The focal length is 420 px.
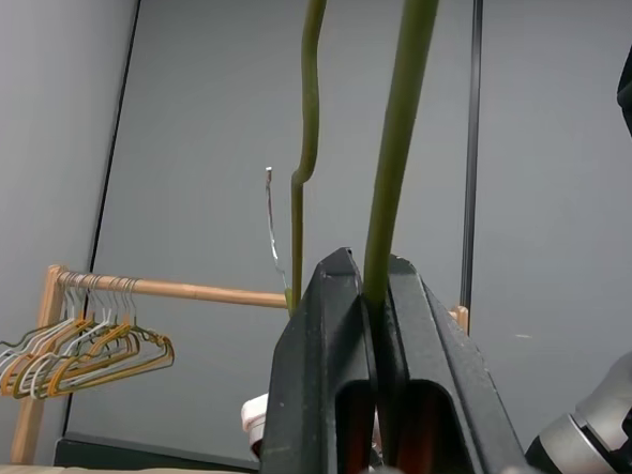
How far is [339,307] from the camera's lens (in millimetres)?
71

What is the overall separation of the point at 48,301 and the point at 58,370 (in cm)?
16.0

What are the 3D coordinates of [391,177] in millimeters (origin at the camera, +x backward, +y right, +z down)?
(-67, 12, -10)

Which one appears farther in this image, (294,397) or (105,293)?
(105,293)

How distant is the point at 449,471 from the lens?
0.060 meters

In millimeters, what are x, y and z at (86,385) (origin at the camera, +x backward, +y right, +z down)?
(-682, -376, 244)

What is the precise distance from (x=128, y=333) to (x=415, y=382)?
832mm

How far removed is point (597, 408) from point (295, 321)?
34.7 cm

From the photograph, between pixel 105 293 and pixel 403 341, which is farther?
pixel 105 293

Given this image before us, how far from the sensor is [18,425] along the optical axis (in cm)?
69.3

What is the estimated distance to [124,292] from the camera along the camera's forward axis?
29.26 inches

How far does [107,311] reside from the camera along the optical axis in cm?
75.5

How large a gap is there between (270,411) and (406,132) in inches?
1.80

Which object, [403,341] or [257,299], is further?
[257,299]

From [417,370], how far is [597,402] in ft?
1.126

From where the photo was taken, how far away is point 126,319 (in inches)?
29.67

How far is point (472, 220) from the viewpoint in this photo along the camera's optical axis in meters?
1.341

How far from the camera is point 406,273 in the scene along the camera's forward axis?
78mm

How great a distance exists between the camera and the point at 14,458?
2.252 feet

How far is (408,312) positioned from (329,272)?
1.7cm

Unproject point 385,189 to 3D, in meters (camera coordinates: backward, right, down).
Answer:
(-0.069, 0.011, -0.008)
